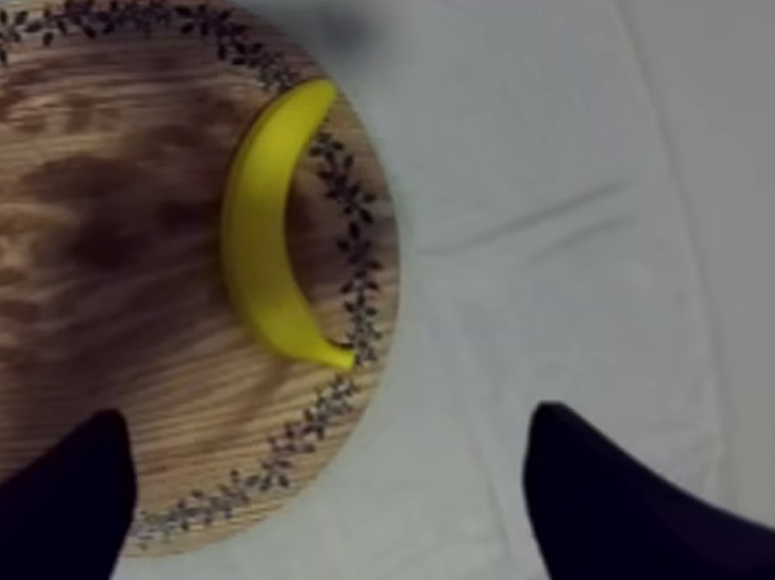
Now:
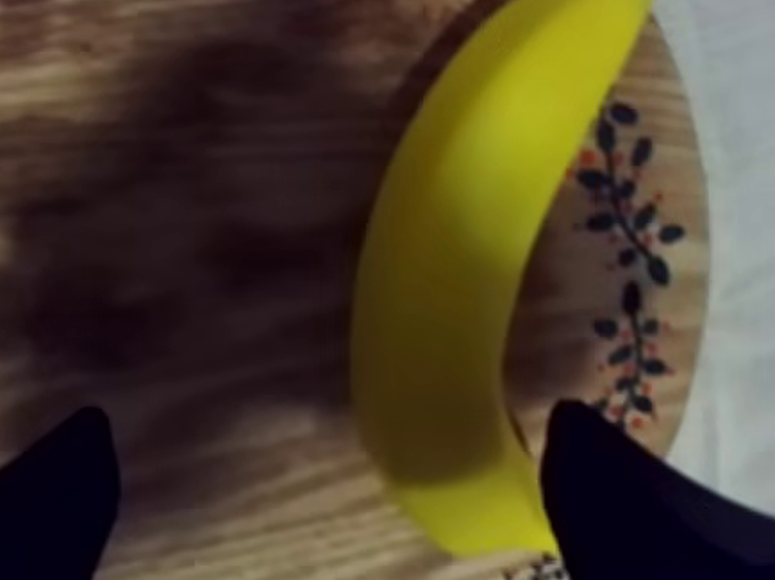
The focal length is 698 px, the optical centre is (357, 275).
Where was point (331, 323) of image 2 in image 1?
[213, 247]
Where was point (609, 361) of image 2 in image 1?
[349, 262]
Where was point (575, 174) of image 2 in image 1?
[317, 173]
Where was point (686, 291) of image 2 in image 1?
[383, 225]
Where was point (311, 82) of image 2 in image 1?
[201, 141]
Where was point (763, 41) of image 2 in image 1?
[416, 108]
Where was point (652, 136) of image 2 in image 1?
[352, 154]
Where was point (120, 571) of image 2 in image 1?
[109, 394]
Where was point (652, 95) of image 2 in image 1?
[349, 136]
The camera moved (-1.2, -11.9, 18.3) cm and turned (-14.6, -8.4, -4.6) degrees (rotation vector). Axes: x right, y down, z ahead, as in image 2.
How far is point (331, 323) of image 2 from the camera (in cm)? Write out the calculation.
In image 1: (213, 247)
Lens distortion: small
Corrected for the turn = (213, 247) rotated by (14.6, 8.4, 4.6) degrees = (324, 57)
Parallax in y = 57 - 323 = -266 px
Pixels from centre = 57 - 275 = -218 px
Depth = (focal length × move down - pixels from centre × move ahead) / parallax = (698 × (-11.9) - (-218) × 18.3) / (-266) = (-8306.2 - (-3989.4)) / (-266) = -4316.8 / (-266) = 16.2 cm
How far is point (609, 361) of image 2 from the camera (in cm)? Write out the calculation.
In image 1: (349, 262)
Lens distortion: too large to triangulate
Depth ≈ 16.8 cm
